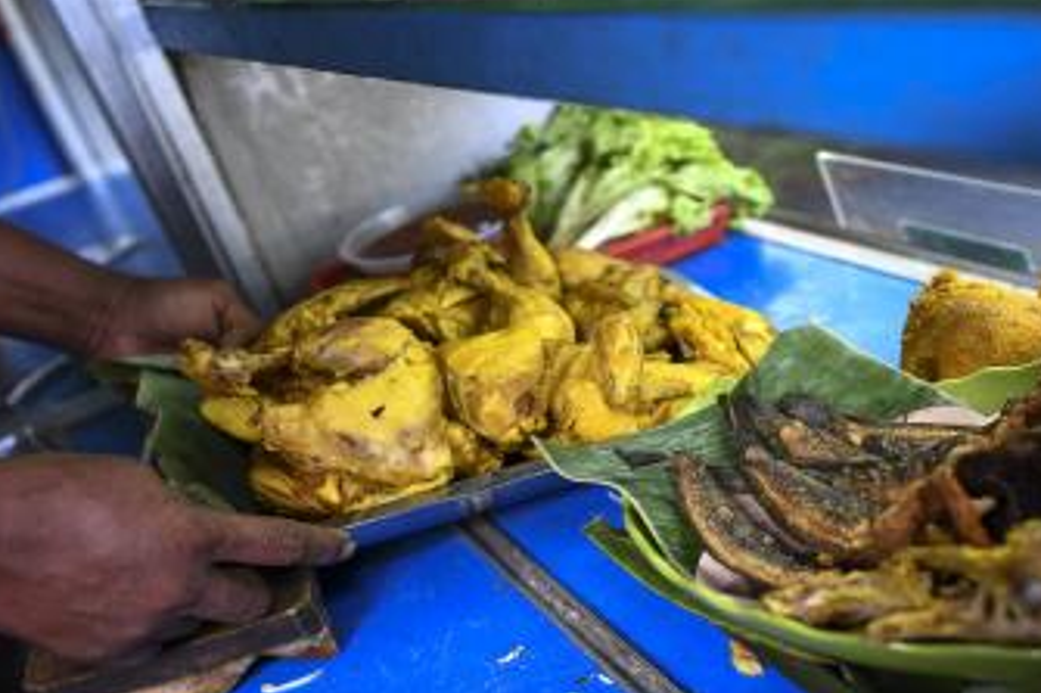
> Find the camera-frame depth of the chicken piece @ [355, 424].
71.0 centimeters
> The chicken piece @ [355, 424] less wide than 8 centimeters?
no
